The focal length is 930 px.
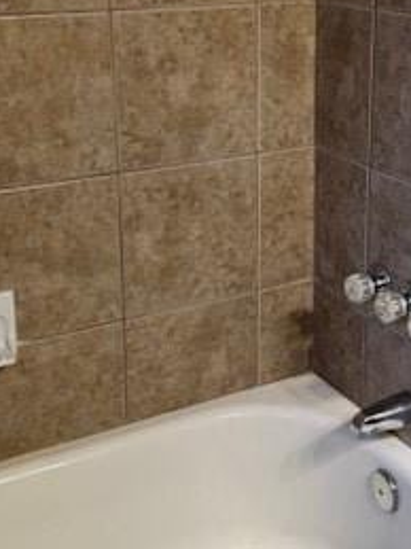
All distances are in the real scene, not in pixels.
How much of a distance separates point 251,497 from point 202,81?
2.76ft

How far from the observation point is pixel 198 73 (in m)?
1.68

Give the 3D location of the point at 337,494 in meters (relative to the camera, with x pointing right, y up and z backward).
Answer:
(0.26, -0.42, -1.82)

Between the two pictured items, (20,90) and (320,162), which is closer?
(20,90)

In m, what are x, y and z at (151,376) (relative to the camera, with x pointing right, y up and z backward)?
(-0.10, -0.19, -1.84)

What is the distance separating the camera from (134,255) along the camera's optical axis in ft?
5.71

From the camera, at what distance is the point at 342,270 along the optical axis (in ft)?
6.05

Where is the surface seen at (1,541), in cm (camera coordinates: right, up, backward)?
(-36, -47, -175)

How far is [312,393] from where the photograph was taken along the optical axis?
194 centimetres

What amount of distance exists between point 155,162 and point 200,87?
0.52 feet

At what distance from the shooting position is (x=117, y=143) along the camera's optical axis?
5.40ft

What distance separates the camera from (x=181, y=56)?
5.42ft

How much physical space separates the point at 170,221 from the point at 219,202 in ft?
0.35

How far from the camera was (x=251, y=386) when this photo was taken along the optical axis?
6.46 feet

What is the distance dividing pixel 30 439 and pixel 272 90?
0.79 meters

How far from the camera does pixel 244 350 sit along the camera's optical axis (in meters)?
1.93

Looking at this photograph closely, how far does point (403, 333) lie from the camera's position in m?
1.68

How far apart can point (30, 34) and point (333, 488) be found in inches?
39.8

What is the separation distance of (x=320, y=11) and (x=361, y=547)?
1013mm
